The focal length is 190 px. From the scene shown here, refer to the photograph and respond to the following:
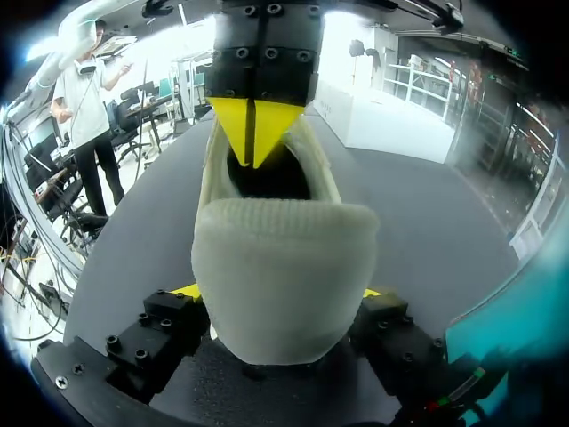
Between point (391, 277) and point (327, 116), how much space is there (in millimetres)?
419

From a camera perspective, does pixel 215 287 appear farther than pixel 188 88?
No

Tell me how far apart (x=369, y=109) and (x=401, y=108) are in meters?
0.073

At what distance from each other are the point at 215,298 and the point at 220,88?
0.273ft

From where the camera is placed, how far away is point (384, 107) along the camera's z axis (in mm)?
258

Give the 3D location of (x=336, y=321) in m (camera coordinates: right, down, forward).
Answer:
(0.024, 0.044, 0.066)

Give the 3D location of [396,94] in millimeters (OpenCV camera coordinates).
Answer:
(2870, -2928, 3212)

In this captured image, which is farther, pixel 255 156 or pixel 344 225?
pixel 255 156

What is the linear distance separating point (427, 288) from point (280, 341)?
15.2 centimetres

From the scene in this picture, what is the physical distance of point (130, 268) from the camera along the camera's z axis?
0.144 meters

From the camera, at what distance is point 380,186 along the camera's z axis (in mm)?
236

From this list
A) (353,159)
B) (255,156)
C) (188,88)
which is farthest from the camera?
(188,88)

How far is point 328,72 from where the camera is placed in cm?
326.4

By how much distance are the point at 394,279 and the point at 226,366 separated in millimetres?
152

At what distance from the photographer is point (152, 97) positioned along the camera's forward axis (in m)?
1.438

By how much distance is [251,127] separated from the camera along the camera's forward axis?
8.1 centimetres

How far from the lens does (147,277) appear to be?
0.455 ft

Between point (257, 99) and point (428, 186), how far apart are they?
0.322m

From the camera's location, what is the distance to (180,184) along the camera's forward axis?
24.3cm

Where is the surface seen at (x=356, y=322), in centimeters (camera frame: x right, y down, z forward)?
(3.8, 5.2, 7.5)

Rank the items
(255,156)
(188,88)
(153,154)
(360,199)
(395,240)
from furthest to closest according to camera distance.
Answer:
(153,154)
(188,88)
(360,199)
(395,240)
(255,156)

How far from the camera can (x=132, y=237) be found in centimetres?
17.3
